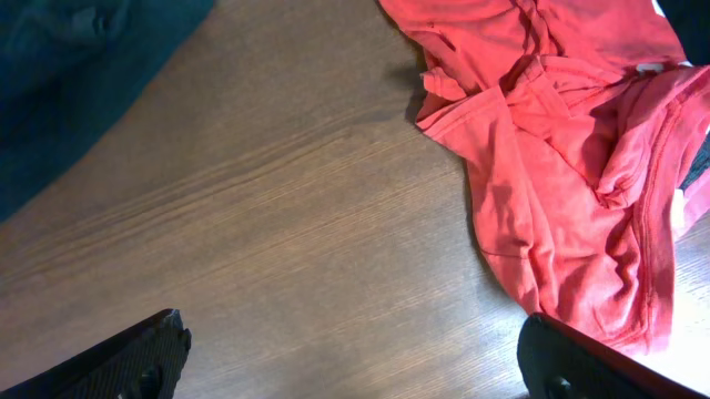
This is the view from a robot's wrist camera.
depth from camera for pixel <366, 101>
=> ~368 millimetres
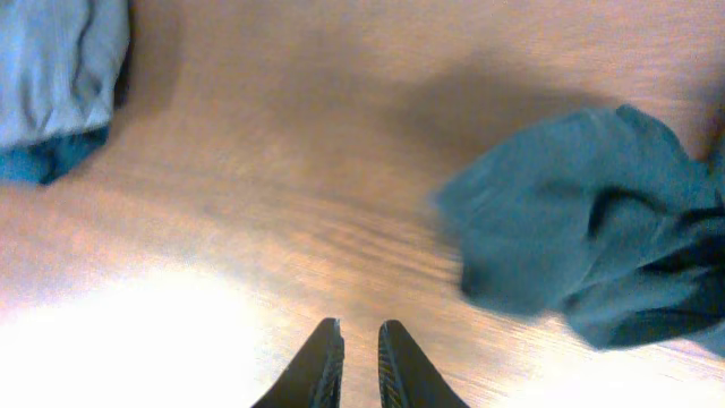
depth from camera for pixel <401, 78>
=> ~351 millimetres
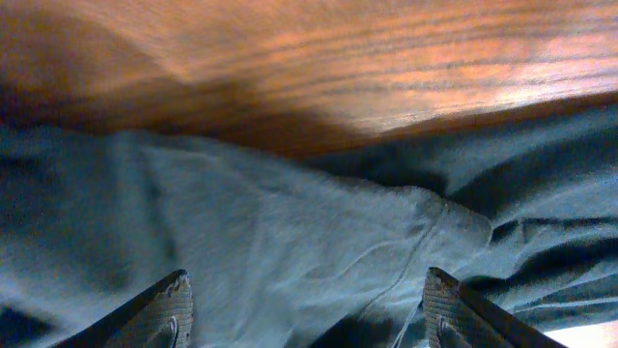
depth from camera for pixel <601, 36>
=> ~144 millimetres
